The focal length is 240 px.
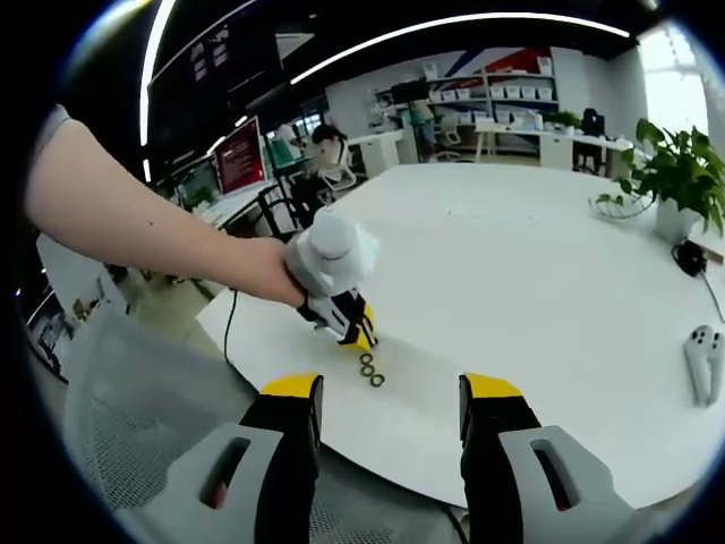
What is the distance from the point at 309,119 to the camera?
484.9 cm

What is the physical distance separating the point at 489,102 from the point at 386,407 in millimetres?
5653

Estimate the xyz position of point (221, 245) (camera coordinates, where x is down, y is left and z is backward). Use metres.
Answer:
(-0.027, 0.149, -0.193)

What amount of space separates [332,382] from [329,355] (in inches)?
1.95

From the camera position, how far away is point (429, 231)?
0.563m

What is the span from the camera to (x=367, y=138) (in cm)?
336.9

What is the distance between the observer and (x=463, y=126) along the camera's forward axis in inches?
166.59

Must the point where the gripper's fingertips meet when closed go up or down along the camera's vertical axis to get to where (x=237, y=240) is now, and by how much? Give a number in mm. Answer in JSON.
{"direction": "up", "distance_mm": 88}

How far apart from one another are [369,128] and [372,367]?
6041mm

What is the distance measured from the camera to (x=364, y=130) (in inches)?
203.70

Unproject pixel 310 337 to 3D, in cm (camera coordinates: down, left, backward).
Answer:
(10.6, 11.1, -38.0)

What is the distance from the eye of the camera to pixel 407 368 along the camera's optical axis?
0.960 ft

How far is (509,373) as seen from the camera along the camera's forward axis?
0.244 m

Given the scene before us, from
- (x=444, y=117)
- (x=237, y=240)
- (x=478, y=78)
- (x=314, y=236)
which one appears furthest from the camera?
(x=444, y=117)

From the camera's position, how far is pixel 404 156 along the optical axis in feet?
12.387

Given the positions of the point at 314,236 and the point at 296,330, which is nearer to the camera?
the point at 314,236

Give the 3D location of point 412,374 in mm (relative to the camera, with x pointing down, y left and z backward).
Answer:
(128, -45, -284)

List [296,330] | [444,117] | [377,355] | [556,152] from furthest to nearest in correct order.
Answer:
[444,117]
[556,152]
[296,330]
[377,355]

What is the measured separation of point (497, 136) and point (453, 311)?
16.987ft

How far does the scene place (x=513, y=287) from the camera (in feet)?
1.162

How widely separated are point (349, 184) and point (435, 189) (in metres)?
2.077

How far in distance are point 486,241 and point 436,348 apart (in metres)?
0.285

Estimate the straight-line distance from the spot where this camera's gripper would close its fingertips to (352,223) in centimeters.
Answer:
11.8

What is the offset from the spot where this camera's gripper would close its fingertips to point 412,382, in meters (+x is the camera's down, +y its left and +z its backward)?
(0.080, -0.033, -0.148)

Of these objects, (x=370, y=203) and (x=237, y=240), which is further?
(x=370, y=203)

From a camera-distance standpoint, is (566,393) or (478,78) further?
(478,78)

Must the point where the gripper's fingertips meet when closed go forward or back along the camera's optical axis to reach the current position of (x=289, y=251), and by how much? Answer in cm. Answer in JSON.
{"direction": "forward", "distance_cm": 8.2}
